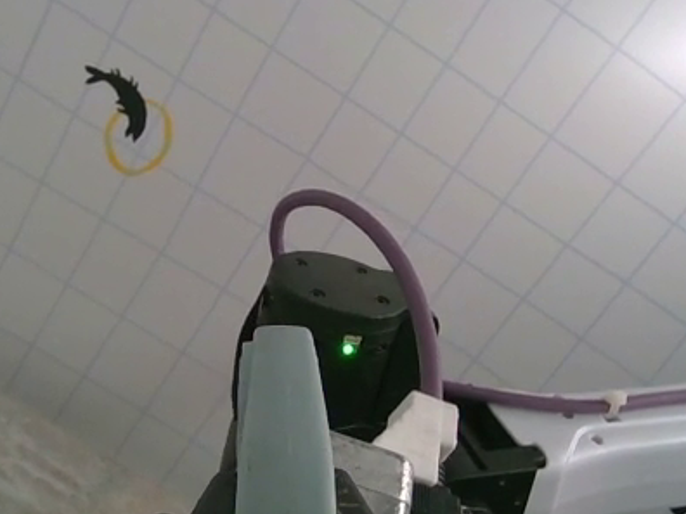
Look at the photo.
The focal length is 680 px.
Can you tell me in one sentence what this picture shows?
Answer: A robot gripper with a dark housing and a looping purple cable is seen against a pale surface with grid lines, where a black, fish-like shape overlaps a yellow ring.
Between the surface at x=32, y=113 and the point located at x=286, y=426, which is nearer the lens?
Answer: I'd say the point located at x=286, y=426.
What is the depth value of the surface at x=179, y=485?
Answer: About 778 millimeters.
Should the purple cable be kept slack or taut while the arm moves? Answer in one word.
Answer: Slack
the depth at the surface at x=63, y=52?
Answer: About 652 millimeters.
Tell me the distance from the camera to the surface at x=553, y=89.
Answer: Somewhere near 688 millimeters.
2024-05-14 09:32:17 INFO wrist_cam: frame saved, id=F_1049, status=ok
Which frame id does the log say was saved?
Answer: The log says the saved frame id was F_1049.
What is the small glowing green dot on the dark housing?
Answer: An indicator light
